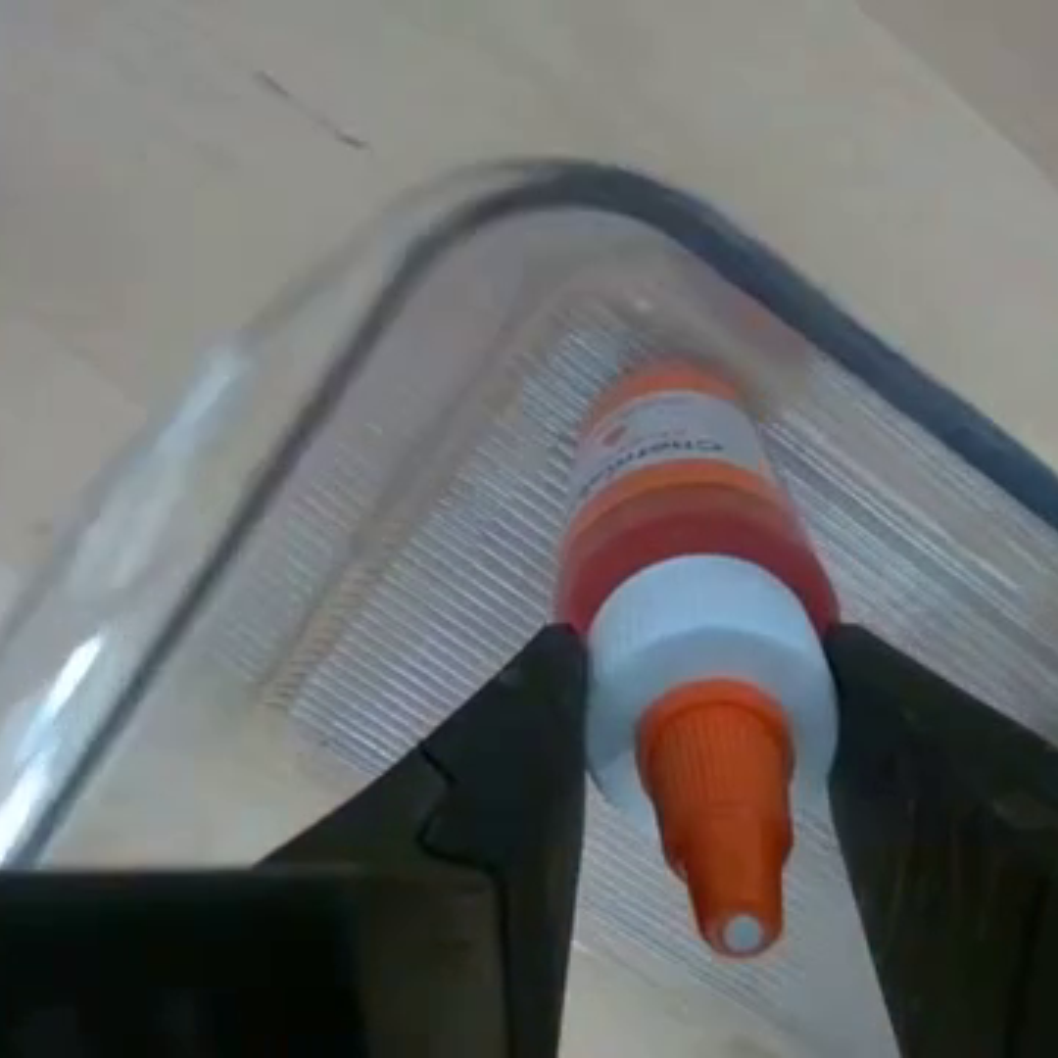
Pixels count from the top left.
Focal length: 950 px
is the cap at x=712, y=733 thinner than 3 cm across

Yes.

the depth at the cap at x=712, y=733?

8.7 cm.

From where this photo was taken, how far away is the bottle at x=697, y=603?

9.6 cm.

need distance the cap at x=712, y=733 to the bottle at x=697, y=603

1.4 cm.

